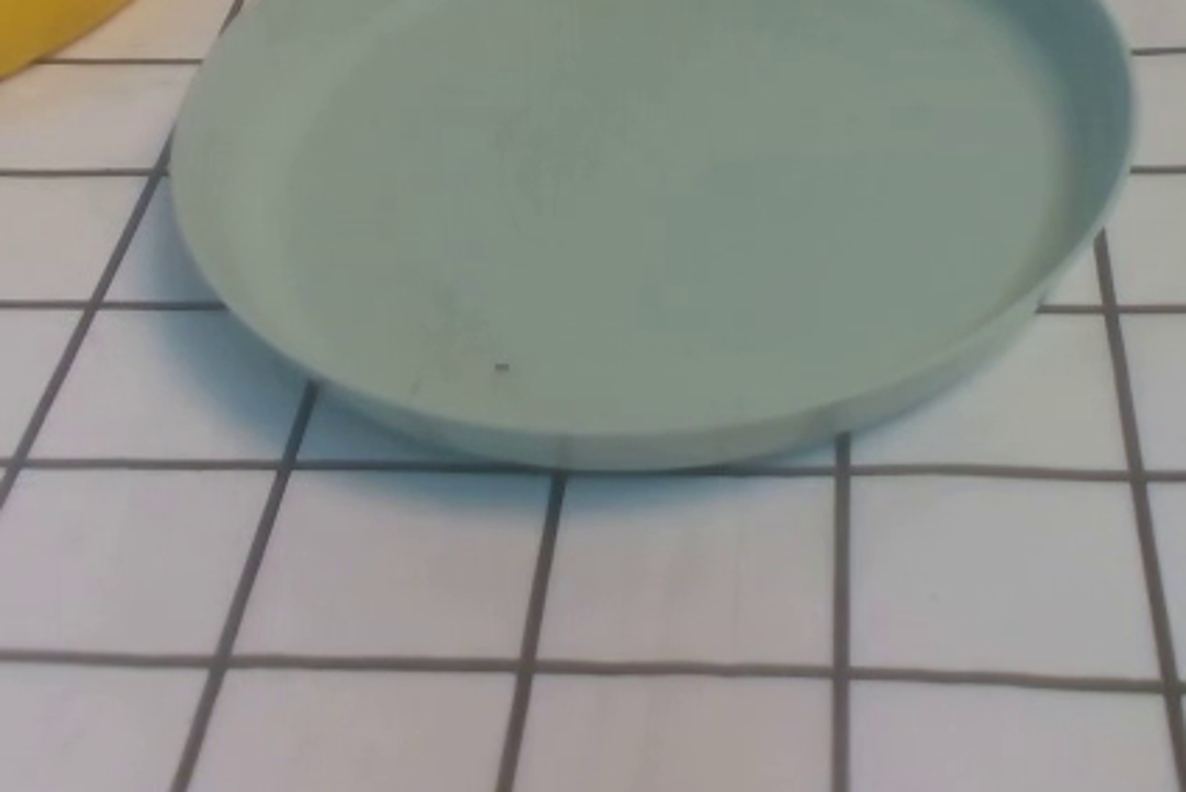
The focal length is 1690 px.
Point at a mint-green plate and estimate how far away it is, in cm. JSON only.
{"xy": [627, 158], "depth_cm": 36.8}
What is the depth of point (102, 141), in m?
0.390
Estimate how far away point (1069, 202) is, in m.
0.344
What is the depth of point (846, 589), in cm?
28.5
